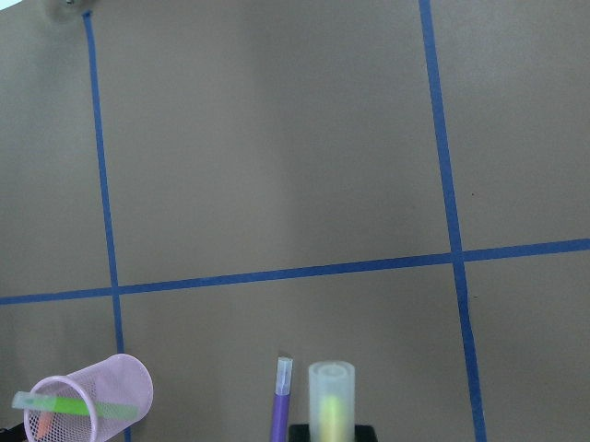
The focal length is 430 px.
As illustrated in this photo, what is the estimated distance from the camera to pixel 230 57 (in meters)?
0.479

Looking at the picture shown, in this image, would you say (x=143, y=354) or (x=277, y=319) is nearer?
(x=277, y=319)

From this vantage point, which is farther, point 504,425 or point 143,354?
point 143,354

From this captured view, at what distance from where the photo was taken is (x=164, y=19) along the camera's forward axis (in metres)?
0.506

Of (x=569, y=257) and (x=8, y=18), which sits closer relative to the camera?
(x=569, y=257)

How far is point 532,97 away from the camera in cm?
38.6

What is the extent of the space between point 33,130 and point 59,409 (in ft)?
1.173

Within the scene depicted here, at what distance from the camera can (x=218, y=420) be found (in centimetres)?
47.3

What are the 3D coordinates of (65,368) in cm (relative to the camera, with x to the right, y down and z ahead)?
(-29.1, 19.0, 53.8)

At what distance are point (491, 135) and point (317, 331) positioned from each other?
255mm

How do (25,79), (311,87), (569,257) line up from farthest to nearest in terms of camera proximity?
(25,79), (311,87), (569,257)

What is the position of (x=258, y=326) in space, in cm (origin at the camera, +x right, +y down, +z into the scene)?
(-4.0, 11.6, 46.1)

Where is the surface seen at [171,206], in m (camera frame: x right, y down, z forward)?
(-0.145, -0.015, 0.498)

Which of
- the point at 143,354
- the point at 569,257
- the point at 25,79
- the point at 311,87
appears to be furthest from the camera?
the point at 25,79

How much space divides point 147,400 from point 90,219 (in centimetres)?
23.0

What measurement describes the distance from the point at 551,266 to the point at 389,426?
0.215 m

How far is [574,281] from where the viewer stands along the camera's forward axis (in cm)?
37.3

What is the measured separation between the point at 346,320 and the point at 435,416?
0.397 feet

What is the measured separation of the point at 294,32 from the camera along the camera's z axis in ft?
1.498

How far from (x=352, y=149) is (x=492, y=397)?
26.9 centimetres

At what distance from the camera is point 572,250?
37.4 centimetres

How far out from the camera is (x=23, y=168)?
56.9 cm

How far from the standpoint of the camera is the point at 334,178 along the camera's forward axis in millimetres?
440
